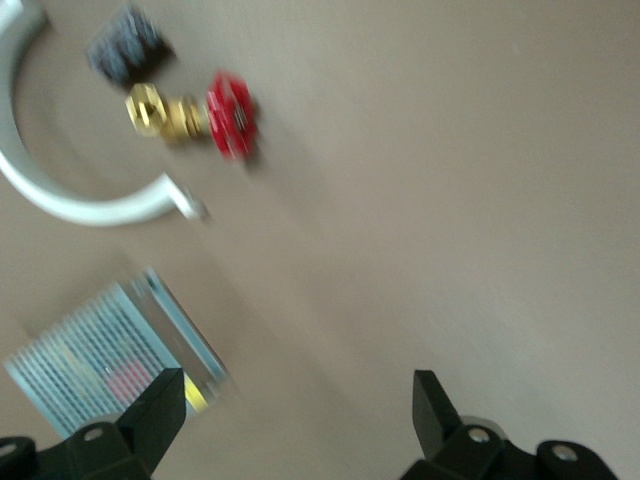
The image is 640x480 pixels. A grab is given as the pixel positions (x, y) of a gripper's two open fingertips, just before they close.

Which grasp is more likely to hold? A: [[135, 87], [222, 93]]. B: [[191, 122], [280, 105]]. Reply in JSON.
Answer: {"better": "B", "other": "finger_hits_object"}

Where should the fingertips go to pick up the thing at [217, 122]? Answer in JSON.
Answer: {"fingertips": [[206, 121], [264, 121]]}

